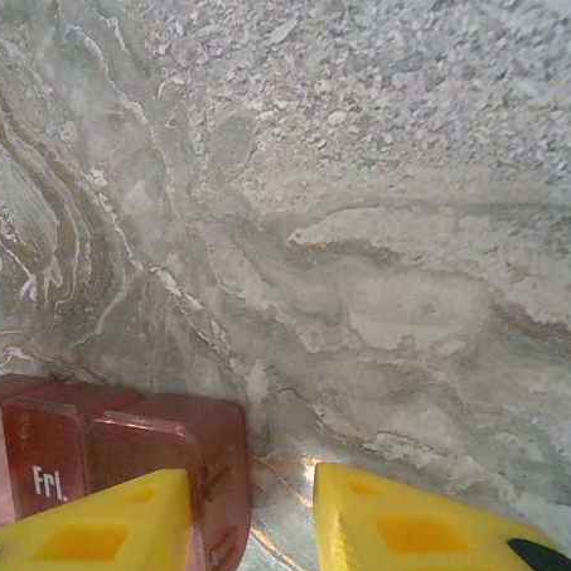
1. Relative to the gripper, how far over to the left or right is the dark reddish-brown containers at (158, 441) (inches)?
0.8 in to the left
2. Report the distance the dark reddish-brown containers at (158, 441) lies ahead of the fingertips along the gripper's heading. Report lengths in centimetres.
0.9 cm
